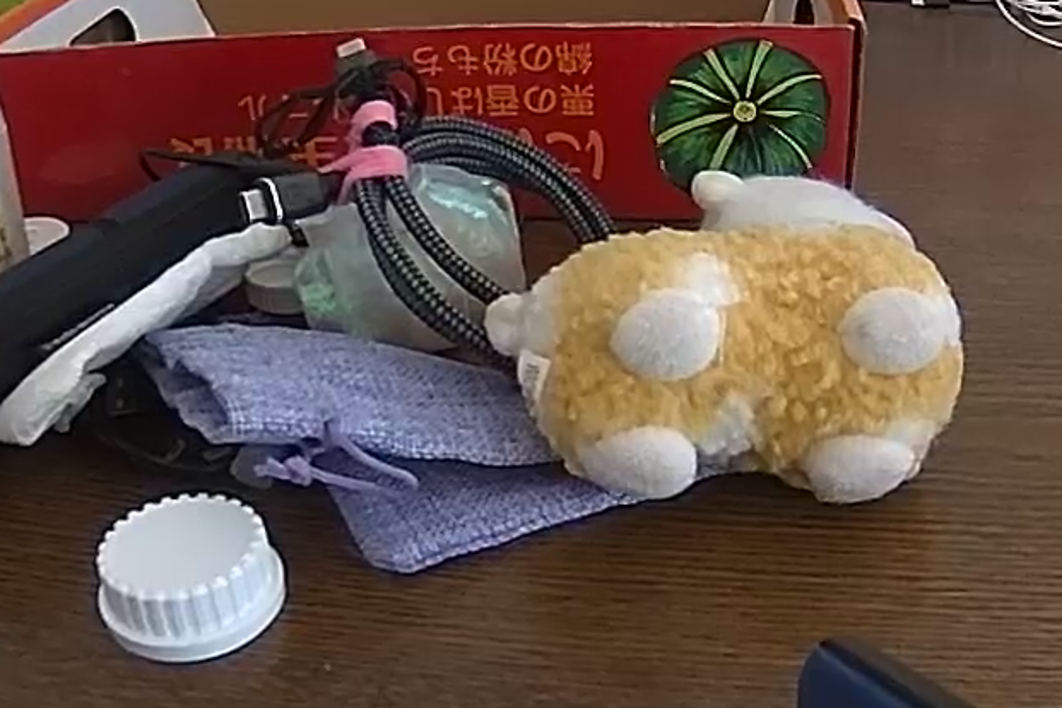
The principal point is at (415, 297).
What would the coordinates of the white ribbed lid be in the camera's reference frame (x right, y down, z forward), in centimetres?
[-4.1, 5.0, 26.1]
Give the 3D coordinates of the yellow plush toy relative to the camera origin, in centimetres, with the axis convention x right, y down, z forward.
[7.6, 0.3, 26.3]
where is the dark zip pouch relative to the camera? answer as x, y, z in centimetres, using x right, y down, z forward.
[-9.1, -0.3, 31.3]
